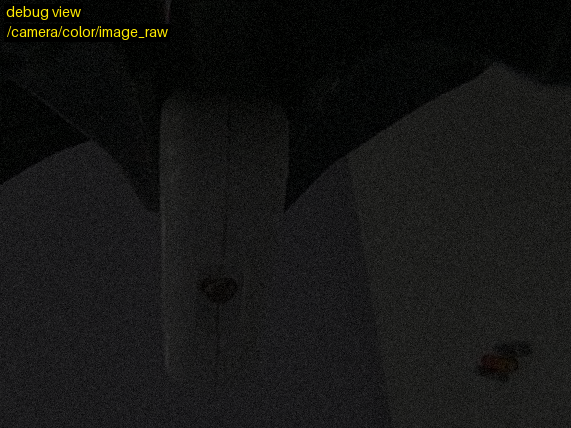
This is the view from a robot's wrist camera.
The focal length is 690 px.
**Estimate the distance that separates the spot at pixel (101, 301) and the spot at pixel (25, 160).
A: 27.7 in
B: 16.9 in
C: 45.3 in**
A

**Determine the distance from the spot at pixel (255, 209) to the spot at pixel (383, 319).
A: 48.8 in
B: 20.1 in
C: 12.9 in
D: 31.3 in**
D

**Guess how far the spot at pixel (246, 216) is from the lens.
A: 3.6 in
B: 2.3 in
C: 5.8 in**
A

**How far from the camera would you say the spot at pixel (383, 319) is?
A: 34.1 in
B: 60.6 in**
A

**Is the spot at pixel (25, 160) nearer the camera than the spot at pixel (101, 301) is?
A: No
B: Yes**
B

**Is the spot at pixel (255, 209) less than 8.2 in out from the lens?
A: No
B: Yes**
B

